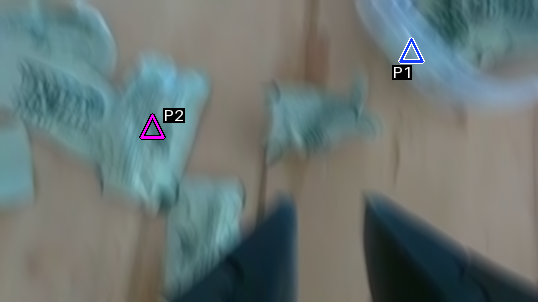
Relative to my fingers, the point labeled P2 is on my left.
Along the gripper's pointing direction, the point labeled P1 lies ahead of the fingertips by 0.065 m.
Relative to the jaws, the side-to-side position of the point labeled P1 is 0.030 m right.
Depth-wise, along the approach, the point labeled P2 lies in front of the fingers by 0.067 m.
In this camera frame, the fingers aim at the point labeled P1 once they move up.
